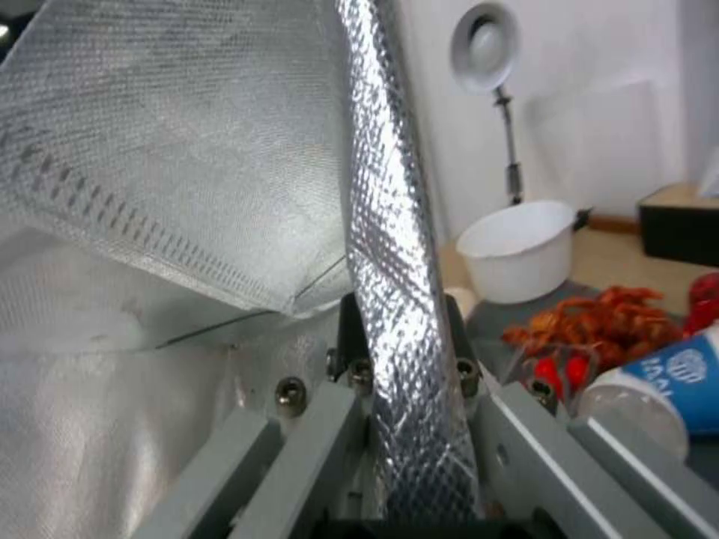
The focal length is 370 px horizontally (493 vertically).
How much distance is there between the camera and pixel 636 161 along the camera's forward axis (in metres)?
0.690

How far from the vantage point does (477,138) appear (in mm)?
1181

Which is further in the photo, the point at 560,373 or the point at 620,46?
the point at 620,46

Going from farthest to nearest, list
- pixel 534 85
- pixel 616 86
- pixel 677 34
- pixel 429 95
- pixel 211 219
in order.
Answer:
pixel 429 95
pixel 534 85
pixel 616 86
pixel 677 34
pixel 211 219

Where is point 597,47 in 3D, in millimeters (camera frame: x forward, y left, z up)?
(732, -480, 341)

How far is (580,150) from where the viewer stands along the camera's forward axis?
33.22 inches

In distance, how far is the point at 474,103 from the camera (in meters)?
1.133

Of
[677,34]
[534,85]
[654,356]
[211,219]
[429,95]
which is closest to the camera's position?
[211,219]

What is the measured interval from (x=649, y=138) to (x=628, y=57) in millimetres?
129

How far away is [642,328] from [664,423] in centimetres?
20.2

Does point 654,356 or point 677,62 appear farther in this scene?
point 677,62

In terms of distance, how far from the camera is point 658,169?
66.5 centimetres

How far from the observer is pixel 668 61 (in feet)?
2.065

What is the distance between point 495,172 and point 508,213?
371 millimetres

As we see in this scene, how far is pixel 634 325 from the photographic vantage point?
496 millimetres

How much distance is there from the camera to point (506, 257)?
64.3cm

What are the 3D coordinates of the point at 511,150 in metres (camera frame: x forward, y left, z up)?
(0.932, -0.387, 0.233)

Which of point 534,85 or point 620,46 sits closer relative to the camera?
point 620,46

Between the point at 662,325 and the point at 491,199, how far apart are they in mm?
770

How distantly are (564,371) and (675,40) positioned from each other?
0.494m

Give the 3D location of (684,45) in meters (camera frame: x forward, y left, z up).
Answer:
(0.620, -0.555, 0.292)

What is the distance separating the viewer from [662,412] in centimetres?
33.0

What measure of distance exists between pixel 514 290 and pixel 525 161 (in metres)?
0.468
